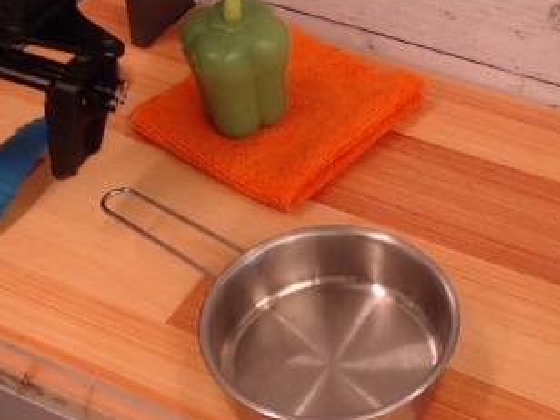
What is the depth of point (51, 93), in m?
0.440
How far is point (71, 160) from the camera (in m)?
0.461
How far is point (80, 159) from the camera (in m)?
0.477
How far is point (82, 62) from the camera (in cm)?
44.3
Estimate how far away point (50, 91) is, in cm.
43.9
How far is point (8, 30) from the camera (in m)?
0.432
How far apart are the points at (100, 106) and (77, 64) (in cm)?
1.9
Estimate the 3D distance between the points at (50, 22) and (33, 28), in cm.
0.8
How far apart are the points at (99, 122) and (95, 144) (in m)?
0.012
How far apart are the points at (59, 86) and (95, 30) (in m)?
0.027
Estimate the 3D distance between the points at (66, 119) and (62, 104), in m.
0.007
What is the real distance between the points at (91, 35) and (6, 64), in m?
0.041
